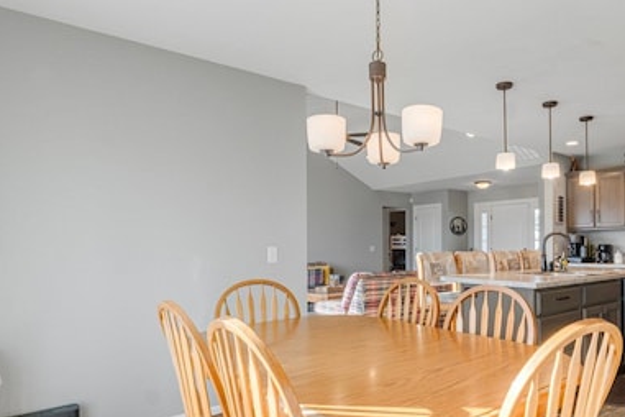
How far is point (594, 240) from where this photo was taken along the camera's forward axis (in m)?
5.93

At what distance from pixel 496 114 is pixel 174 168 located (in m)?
3.00

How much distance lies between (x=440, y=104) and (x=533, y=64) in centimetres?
112

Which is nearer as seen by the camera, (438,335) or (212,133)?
(438,335)

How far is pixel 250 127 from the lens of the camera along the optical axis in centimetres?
348

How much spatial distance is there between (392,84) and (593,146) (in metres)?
3.47

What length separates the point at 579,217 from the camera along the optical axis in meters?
5.79

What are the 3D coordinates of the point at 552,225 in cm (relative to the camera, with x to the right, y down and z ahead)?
(321, 23, 583)

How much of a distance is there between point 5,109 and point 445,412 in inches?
106

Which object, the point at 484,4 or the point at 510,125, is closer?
the point at 484,4

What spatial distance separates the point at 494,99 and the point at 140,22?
2746 millimetres

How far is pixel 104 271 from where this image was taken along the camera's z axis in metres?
2.94

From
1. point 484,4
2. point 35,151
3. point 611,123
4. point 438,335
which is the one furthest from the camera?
point 611,123

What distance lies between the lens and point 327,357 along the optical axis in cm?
173

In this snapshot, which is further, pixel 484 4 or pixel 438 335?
pixel 484 4

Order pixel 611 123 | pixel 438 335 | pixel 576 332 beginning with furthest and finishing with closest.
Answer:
pixel 611 123
pixel 438 335
pixel 576 332

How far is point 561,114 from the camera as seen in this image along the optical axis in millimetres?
4264

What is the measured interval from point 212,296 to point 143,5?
1.72m

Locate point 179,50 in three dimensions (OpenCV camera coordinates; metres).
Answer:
(-0.79, -0.98, 3.21)

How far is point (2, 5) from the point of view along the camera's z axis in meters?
2.79

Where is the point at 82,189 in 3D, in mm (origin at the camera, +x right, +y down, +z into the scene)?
(-1255, -90, 2921)

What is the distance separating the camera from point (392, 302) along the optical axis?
3.23m

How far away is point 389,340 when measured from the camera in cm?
196
